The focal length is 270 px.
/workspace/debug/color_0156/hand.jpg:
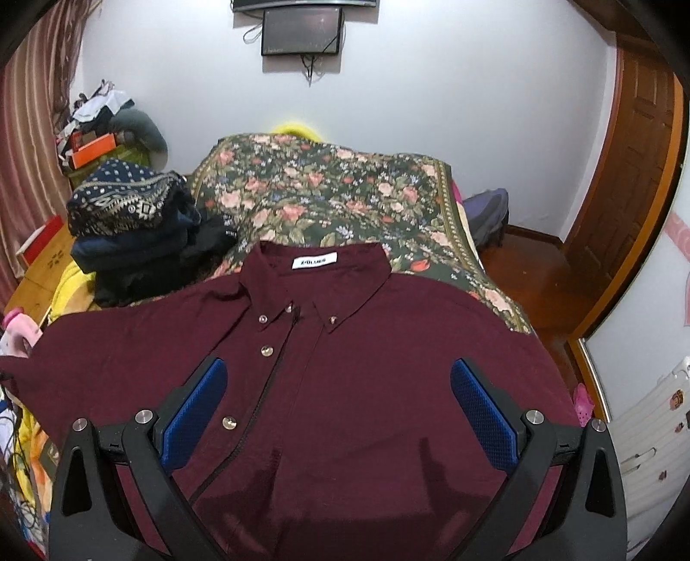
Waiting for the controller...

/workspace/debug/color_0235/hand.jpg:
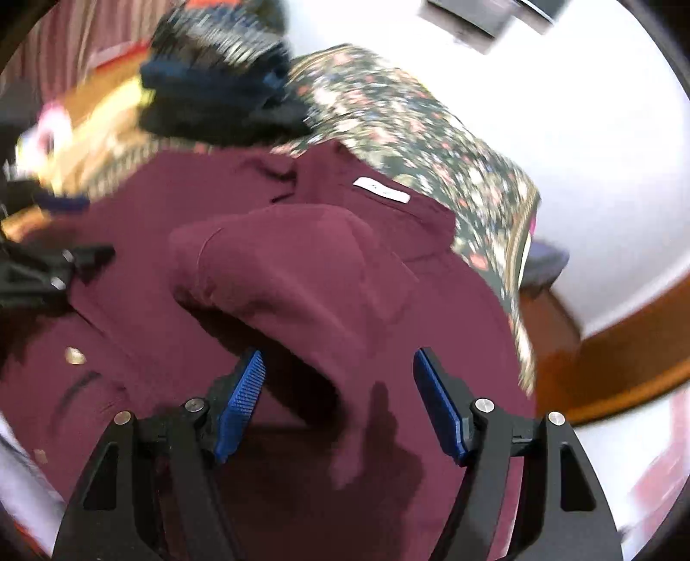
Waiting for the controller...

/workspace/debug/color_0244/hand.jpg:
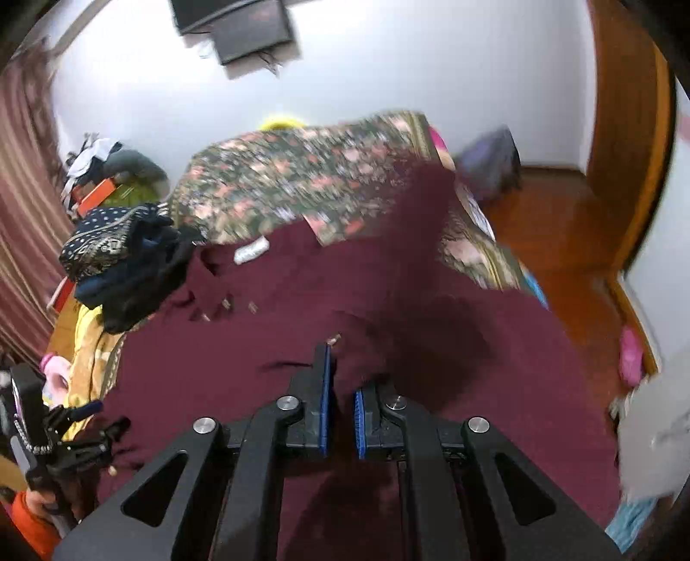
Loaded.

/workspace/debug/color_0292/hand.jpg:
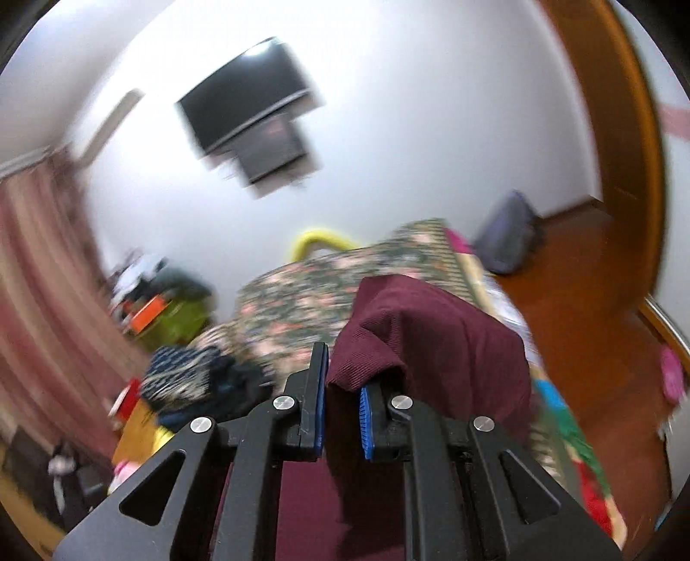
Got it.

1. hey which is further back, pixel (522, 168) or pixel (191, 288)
Pixel (191, 288) sits farther back.
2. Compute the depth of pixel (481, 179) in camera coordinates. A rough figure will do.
Its depth is about 50 inches.
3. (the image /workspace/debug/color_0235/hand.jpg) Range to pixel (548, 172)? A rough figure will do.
Roughly 37 inches from the viewpoint.
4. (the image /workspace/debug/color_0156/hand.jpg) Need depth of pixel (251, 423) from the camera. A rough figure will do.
Depth: 7 inches.
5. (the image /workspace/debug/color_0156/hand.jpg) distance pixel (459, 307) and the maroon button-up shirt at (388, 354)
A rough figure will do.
Looks like 4 inches.
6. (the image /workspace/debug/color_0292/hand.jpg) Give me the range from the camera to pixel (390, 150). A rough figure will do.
49 inches from the camera.
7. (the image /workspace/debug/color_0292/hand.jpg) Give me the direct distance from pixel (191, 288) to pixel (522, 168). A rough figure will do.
Somewhere around 88 inches.
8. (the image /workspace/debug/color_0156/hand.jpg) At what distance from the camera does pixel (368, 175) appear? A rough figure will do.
About 25 inches from the camera.
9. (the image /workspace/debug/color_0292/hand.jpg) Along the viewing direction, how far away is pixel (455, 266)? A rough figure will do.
That's 27 inches.
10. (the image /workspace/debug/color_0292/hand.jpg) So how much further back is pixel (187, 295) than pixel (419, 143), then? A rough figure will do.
It's 15 inches deeper.
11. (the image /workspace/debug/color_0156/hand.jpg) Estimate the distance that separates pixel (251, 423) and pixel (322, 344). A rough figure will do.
Close to 4 inches.
